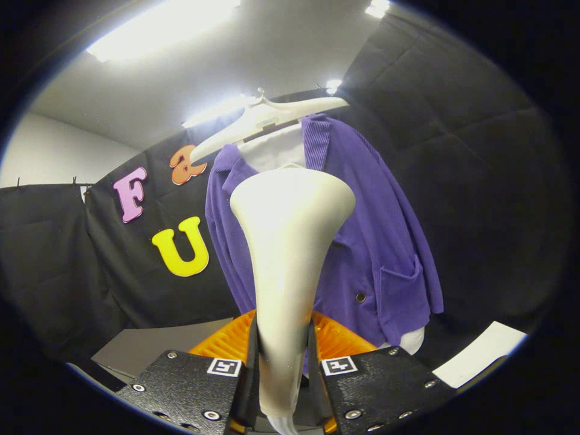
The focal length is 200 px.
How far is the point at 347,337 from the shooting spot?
0.284 feet

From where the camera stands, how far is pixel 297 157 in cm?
34.9

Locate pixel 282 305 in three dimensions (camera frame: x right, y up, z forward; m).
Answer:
(-0.004, -0.058, 0.104)

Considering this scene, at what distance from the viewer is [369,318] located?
29.5cm

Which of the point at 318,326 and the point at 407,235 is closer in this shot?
the point at 318,326

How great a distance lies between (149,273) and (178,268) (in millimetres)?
192

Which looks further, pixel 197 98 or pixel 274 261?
pixel 197 98

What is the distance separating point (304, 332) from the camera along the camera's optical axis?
0.100 meters

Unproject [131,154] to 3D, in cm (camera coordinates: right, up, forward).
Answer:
(-221.3, 105.6, 199.7)

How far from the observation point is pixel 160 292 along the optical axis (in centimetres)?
81.9

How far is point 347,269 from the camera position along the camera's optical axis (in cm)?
31.1

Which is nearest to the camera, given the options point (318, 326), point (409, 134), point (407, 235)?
point (318, 326)

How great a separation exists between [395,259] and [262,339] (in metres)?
0.290

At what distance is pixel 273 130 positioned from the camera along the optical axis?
366 millimetres

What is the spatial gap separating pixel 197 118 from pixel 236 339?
10.658 feet

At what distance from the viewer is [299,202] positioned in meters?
0.121

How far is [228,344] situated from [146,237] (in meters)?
1.065

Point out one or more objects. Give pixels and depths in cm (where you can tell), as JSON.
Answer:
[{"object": "button", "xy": [360, 296], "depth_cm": 30.2}, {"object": "purple cardigan", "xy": [371, 241], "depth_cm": 30.7}, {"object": "white shirt", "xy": [274, 151], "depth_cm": 35.2}, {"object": "white hanger", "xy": [262, 118]}, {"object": "white sheet", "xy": [483, 353]}, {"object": "cream garment steamer", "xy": [287, 241], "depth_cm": 11.5}]
